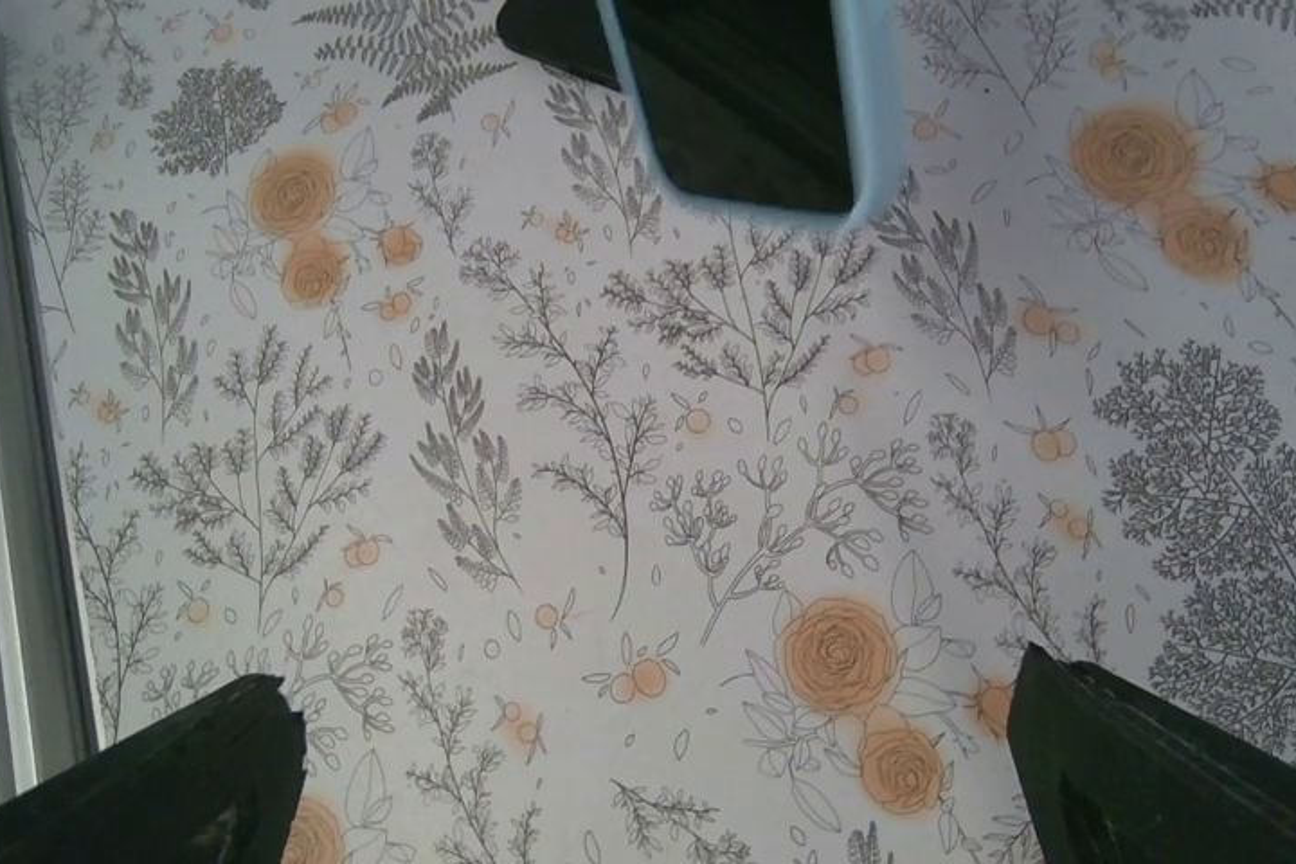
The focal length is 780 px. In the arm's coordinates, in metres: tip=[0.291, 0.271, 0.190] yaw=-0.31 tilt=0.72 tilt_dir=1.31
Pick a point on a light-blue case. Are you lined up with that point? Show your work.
Light-blue case: pixel (872, 71)
Going straight down, the gripper lands at: (704, 677)
Offset right in the picture ≈ 0.035 m
Offset up in the picture ≈ 0.106 m
Picture right, in the arm's axes = (cos(yaw), sin(yaw)) = (cos(-0.31), sin(-0.31)) = (0.952, -0.305)
Picture up, in the arm's axes = (-sin(yaw), cos(yaw)) = (0.305, 0.952)
Move = offset right * picture right + offset up * picture up = 0.035 * (0.952, -0.305) + 0.106 * (0.305, 0.952) = (0.066, 0.090) m
Target = tip + move = (0.291, 0.271) + (0.066, 0.090) = (0.357, 0.361) m
Length of the move = sqrt(0.066^2 + 0.090^2) = 0.112 m
Lined up (within 0.02 m)? 0.112 >= 0.02, so no
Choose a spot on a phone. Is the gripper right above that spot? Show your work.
Phone: pixel (760, 80)
Going straight down, the gripper lands at: (704, 677)
Offset right in the picture ≈ 0.017 m
Offset up in the picture ≈ 0.112 m
Picture right, in the arm's axes = (cos(yaw), sin(yaw)) = (cos(-0.31), sin(-0.31)) = (0.952, -0.305)
Picture up, in the arm's axes = (-sin(yaw), cos(yaw)) = (0.305, 0.952)
Move = offset right * picture right + offset up * picture up = 0.017 * (0.952, -0.305) + 0.112 * (0.305, 0.952) = (0.050, 0.101) m
Target = tip + move = (0.291, 0.271) + (0.050, 0.101) = (0.341, 0.372) m
Length of the move = sqrt(0.050^2 + 0.101^2) = 0.113 m
Lined up (within 0.02 m)? 0.113 >= 0.02, so no
